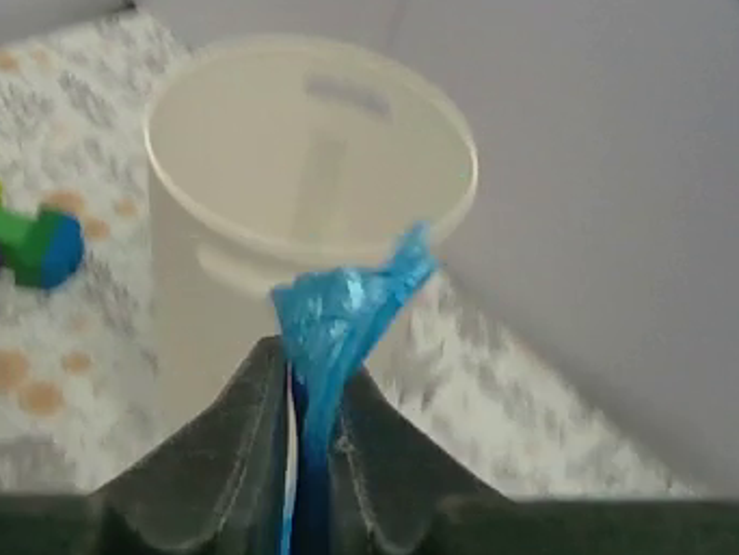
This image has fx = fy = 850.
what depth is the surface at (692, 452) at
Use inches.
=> 27.1 inches, roughly.
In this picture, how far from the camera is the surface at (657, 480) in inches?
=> Roughly 26.5 inches from the viewpoint.
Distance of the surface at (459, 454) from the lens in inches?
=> I'd estimate 25.5 inches.
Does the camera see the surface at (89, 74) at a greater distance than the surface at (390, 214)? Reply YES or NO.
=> YES.
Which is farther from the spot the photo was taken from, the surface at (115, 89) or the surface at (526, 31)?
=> The surface at (115, 89), it's more distant.
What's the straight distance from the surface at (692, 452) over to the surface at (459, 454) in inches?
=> 7.5 inches
